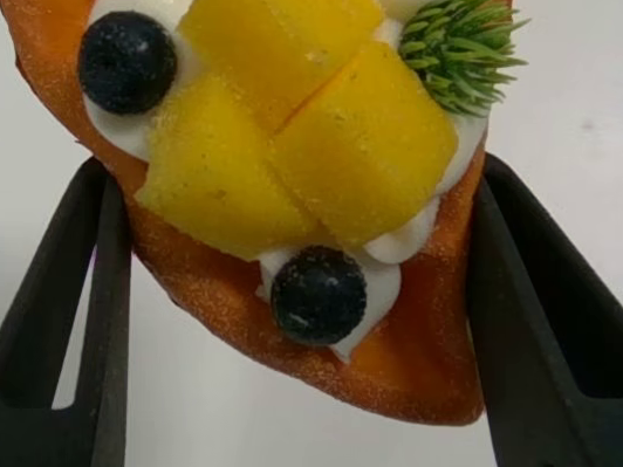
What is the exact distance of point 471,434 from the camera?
28.5 cm

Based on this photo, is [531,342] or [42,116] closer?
[531,342]

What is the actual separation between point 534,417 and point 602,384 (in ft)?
0.035

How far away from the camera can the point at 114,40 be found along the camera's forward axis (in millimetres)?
95

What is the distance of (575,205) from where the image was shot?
0.300 meters

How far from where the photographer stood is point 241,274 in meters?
0.116

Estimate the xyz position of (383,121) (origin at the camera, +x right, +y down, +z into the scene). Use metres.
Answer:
(0.009, -0.014, 0.095)

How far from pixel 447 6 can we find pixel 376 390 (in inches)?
2.37

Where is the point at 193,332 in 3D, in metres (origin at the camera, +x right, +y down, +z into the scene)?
(-0.046, 0.038, 0.291)

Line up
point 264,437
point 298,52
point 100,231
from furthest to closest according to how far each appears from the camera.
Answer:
1. point 264,437
2. point 100,231
3. point 298,52

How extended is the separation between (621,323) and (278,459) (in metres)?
0.208

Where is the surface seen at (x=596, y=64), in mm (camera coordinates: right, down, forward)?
(113, -68, 310)

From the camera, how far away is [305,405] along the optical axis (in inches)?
11.27

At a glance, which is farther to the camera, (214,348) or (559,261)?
(214,348)

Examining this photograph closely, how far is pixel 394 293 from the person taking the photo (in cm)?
11.5

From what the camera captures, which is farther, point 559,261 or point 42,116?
point 42,116

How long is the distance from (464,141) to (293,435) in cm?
20.0

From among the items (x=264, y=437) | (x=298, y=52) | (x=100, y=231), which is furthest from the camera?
(x=264, y=437)

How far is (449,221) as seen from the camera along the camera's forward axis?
11.8 centimetres

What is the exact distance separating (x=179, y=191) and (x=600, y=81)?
254 millimetres

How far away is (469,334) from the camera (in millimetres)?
125

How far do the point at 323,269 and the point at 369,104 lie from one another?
2.3cm

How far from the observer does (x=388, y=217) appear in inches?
3.90
